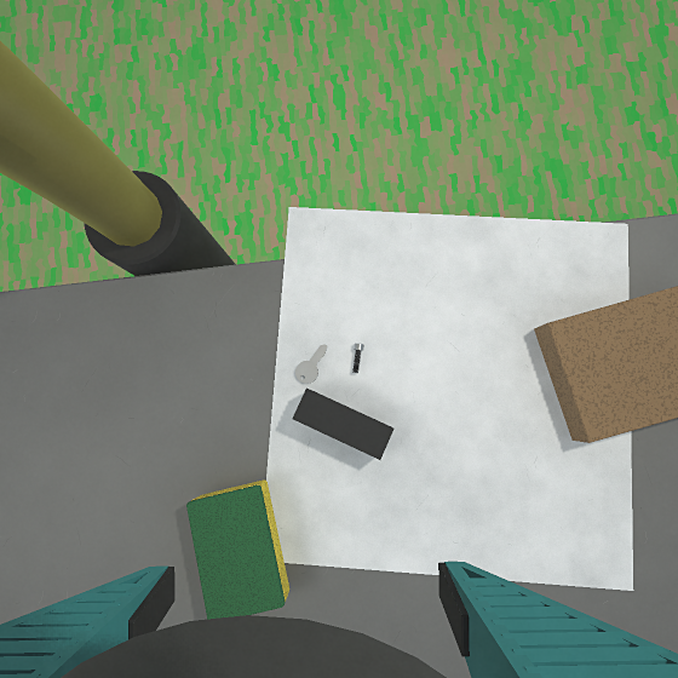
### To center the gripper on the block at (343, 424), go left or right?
right

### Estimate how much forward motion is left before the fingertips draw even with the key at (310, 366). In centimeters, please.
31.3 cm

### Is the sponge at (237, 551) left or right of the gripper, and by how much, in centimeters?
left: 7.3 cm

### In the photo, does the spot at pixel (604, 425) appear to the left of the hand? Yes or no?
no

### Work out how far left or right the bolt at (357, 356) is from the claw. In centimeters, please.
right: 2.3 cm

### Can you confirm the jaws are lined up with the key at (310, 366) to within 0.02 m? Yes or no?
no

